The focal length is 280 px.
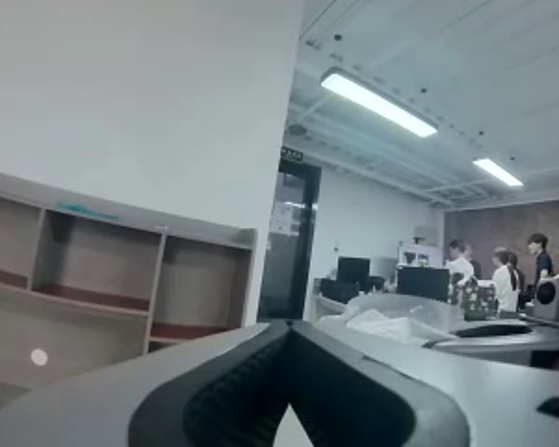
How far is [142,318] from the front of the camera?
0.769 metres

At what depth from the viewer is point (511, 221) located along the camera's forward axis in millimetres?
3911

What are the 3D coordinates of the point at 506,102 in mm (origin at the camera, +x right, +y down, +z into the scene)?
(2232, -1109, 2111)

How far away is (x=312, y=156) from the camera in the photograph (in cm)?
380.1

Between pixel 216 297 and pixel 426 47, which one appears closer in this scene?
pixel 216 297

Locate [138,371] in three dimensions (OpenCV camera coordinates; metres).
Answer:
(-0.041, 0.045, 0.075)

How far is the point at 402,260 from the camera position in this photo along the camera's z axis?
431.7 centimetres

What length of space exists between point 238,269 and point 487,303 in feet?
7.511

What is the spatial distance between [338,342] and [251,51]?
3.689ft

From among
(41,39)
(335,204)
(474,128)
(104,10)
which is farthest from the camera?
(335,204)

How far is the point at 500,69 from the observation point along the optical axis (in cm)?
171.3

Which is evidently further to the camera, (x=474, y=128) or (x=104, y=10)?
(x=474, y=128)

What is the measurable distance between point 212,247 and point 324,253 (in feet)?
10.604

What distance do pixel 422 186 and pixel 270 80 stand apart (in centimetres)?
434.0

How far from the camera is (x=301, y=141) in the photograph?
140.73 inches

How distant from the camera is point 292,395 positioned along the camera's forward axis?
0.107 meters

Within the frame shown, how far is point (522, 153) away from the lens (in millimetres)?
2986

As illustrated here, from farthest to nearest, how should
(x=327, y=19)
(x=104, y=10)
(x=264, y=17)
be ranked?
(x=327, y=19), (x=264, y=17), (x=104, y=10)

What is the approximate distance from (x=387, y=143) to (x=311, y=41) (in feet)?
6.427

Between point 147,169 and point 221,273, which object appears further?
point 221,273

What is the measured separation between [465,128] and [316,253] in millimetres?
2508

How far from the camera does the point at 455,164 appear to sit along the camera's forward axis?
3778 mm

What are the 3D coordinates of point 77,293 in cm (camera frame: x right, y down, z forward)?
(-53.4, 20.2, 65.5)
